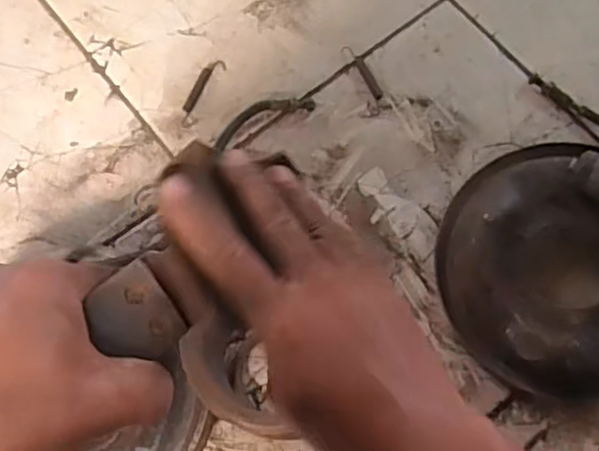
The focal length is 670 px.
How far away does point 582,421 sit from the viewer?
2.276ft

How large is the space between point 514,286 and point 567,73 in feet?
0.930

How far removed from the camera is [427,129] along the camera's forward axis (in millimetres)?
789

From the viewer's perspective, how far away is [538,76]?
0.802 metres

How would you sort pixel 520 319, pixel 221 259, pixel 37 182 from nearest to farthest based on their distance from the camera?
pixel 221 259
pixel 520 319
pixel 37 182

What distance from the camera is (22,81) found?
79.9 cm

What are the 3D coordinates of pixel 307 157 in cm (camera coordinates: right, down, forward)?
(0.9, -7.9, 77.7)

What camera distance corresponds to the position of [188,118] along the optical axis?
0.783m

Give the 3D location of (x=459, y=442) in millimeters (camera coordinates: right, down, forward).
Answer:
(64, 86, 269)

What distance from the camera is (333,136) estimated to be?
0.786m

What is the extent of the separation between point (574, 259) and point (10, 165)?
2.077ft

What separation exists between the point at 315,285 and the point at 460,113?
0.556 metres

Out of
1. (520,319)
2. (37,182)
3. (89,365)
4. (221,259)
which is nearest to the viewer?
(89,365)

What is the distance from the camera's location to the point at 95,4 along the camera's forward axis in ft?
2.720

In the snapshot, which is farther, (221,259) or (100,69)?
(100,69)

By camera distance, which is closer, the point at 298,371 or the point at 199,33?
the point at 298,371

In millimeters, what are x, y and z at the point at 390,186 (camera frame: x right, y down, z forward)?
(104, -45, 770)

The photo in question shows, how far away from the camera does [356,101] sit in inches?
31.38

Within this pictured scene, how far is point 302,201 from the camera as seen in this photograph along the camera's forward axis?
0.331m

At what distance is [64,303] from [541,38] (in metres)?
0.730

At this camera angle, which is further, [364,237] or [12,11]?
[12,11]

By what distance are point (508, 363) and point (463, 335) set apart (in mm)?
53

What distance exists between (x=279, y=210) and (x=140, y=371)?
9.6cm
